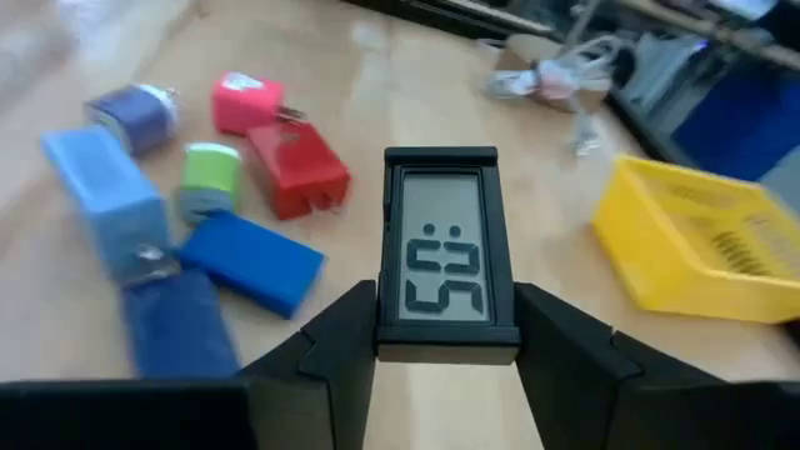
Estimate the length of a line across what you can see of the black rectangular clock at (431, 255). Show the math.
True size ≈ 3.3 cm
Edge pixels: (383, 255), (508, 255)
Size in the image = 508 - 383 = 125 px
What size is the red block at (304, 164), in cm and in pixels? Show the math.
True size ≈ 4.9 cm
Edge pixels: (257, 177), (337, 156)
Size in the image = √((337 - 257)² + (177 - 156)²) = 83 px
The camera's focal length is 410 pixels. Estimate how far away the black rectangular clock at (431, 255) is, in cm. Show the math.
Depth = focal length × true size / size in the image = 410 × 3.3 / 125 = 10.8 cm
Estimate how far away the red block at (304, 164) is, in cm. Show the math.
Depth = focal length × true size / size in the image = 410 × 4.9 / 83 = 24.2 cm
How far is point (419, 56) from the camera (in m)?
0.467
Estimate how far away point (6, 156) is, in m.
0.212
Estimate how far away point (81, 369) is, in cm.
15.6
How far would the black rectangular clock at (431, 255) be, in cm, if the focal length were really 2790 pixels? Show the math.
Depth = focal length × true size / size in the image = 2790 × 3.3 / 125 = 73.7 cm
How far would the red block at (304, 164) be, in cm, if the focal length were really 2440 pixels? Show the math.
Depth = focal length × true size / size in the image = 2440 × 4.9 / 83 = 144.0 cm
